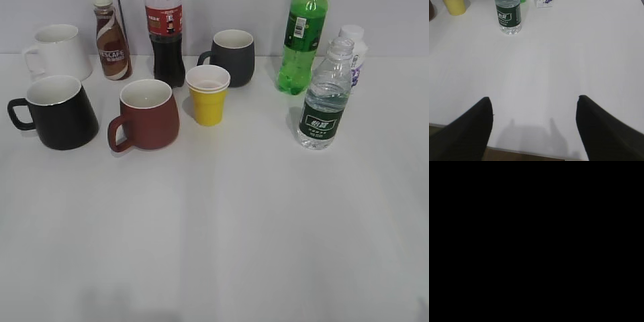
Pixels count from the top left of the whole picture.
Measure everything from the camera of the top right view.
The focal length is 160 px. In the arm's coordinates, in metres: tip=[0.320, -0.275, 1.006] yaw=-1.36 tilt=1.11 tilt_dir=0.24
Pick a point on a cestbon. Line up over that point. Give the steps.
Cestbon: pixel (508, 17)
Where the gripper would land: (538, 160)
Offset right in the picture ≈ -0.061 m
Offset up in the picture ≈ 0.286 m
Picture right, in the arm's axes = (cos(yaw), sin(yaw)) = (cos(-1.36), sin(-1.36)) = (0.209, -0.978)
Picture up, in the arm's axes = (-sin(yaw), cos(yaw)) = (0.978, 0.209)
Move = offset right × picture right + offset up × picture up = -0.061 × (0.209, -0.978) + 0.286 × (0.978, 0.209) = (0.267, 0.119) m
Goal = tip + move = (0.320, -0.275) + (0.267, 0.119) = (0.587, -0.156) m
Length of the move = √(0.267² + 0.119²) = 0.292 m
Already lined up (within 0.02 m)? 0.292 ≥ 0.02, so no
